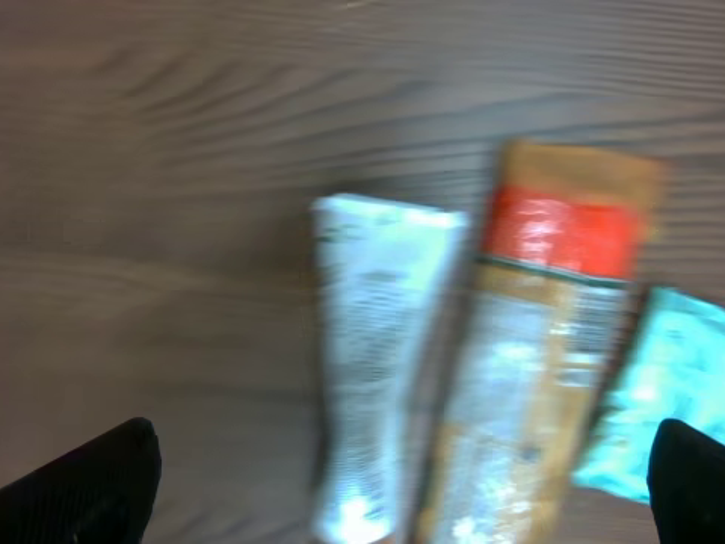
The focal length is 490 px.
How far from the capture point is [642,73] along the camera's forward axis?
0.269m

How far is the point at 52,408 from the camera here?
12.73 inches

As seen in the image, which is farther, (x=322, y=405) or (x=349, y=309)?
(x=322, y=405)

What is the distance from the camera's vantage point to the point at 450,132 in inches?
11.06

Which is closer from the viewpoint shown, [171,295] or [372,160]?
[372,160]

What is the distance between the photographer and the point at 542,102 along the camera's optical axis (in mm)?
275

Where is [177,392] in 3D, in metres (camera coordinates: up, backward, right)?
(-0.075, -0.316, -0.116)

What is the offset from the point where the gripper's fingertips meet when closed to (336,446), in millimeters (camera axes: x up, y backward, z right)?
(-60, -170, -20)

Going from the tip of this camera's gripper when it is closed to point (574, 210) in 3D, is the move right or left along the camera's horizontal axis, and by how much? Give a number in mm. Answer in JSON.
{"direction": "right", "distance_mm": 106}

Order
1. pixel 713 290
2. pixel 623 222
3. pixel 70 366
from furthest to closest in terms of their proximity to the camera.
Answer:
pixel 70 366 > pixel 713 290 > pixel 623 222

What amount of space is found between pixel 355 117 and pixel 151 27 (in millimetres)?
124

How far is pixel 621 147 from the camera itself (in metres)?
0.275

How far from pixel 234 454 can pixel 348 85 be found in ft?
0.782

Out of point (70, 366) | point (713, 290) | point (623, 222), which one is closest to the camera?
point (623, 222)

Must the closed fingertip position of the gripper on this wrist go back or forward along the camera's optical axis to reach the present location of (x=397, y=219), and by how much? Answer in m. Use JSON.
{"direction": "forward", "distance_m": 0.178}

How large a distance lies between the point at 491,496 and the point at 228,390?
0.561 feet

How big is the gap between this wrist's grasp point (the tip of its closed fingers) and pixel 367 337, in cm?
16.6

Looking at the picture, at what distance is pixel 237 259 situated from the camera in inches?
11.84

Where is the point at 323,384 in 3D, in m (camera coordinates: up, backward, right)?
(-0.070, -0.310, -0.023)

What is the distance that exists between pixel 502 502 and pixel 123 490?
242mm

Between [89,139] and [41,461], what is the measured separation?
0.208 meters

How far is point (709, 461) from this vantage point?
0.071 metres

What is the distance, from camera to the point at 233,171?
0.293 metres

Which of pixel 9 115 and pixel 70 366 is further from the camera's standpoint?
pixel 70 366

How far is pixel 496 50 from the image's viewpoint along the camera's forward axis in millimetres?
272

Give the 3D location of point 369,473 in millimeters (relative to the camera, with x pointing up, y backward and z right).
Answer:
(-109, -264, 4)

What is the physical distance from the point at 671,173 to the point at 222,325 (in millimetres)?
284
